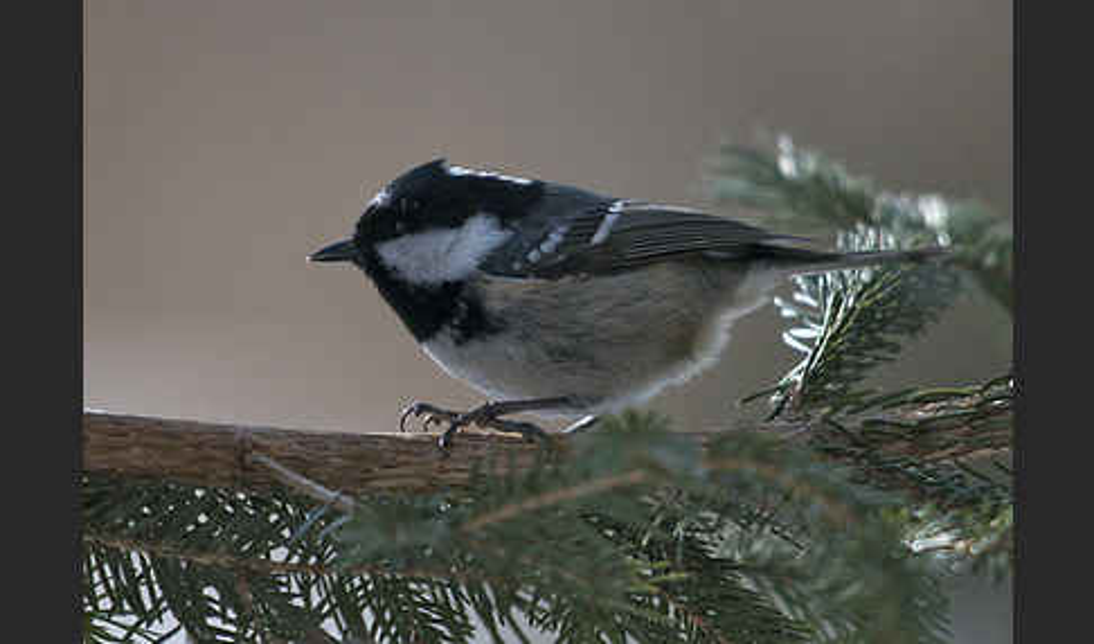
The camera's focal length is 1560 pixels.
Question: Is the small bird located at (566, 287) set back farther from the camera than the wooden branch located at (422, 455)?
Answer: Yes.

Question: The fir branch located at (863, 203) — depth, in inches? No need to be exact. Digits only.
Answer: 12

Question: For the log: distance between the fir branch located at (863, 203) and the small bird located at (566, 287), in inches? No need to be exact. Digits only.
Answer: 2

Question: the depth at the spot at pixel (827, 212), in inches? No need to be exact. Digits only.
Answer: 12

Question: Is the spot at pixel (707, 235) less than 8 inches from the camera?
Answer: No.

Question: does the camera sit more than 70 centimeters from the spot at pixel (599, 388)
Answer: No.

